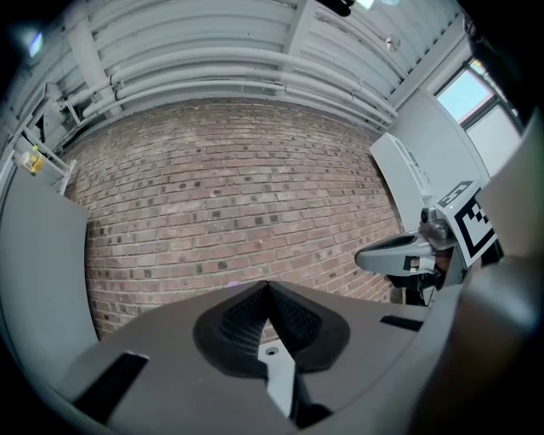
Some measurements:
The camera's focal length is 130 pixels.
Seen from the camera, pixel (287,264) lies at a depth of fifty-nine centimetres.
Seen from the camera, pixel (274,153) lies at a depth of seventy-nine centimetres.
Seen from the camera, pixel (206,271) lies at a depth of fifty centimetres.
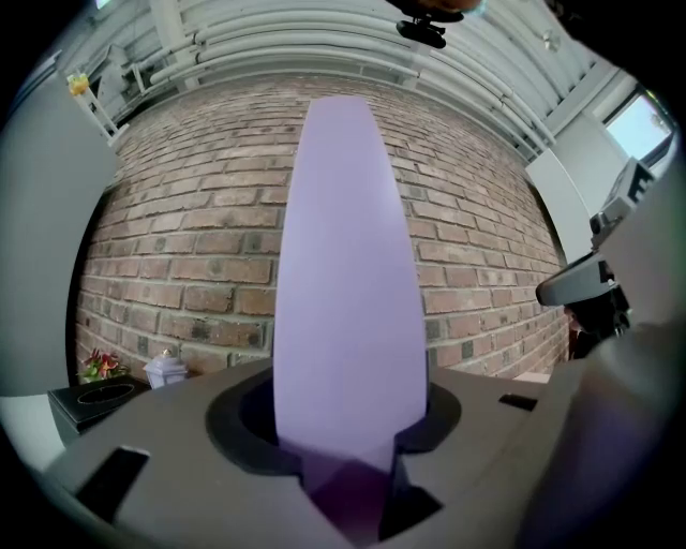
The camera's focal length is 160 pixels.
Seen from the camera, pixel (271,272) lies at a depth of twenty-eight centimetres.
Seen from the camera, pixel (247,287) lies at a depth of twenty-seven centimetres.
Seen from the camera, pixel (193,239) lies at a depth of twenty-seven centimetres.
